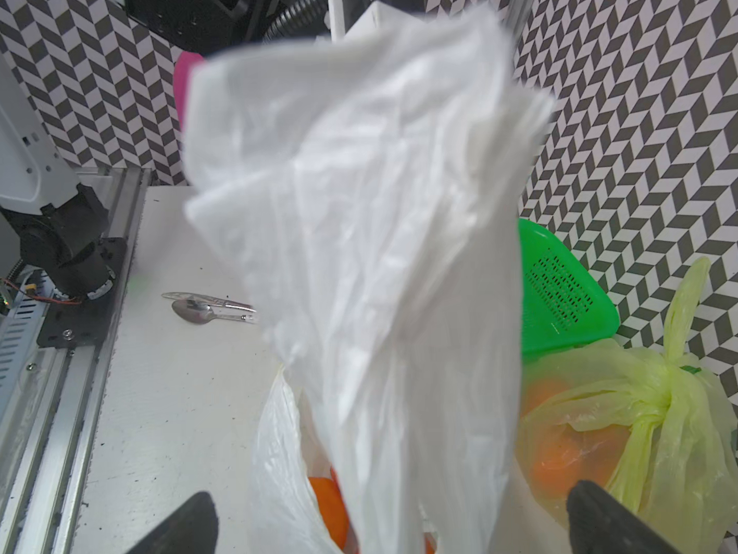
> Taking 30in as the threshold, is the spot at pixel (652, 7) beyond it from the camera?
no
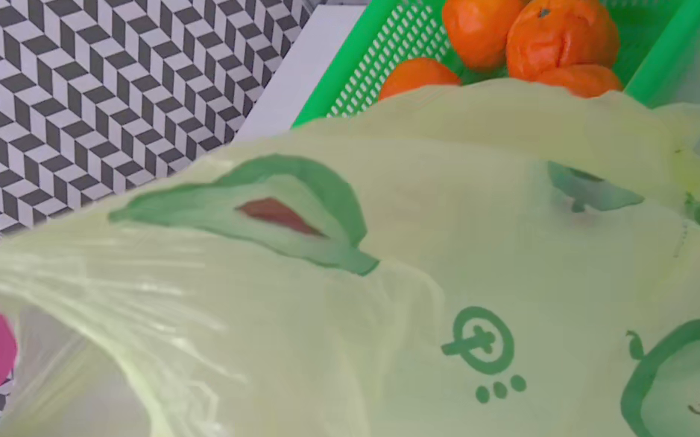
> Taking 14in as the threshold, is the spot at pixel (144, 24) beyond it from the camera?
yes
